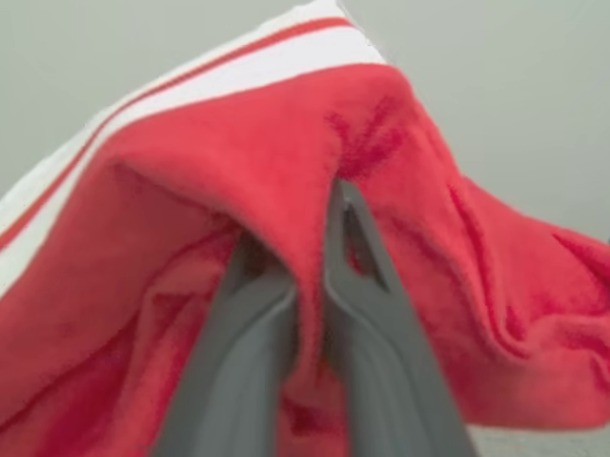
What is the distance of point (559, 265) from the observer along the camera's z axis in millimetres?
126

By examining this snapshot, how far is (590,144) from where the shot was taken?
1.978 feet

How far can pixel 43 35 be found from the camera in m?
0.62

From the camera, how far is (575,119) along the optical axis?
59.1 cm
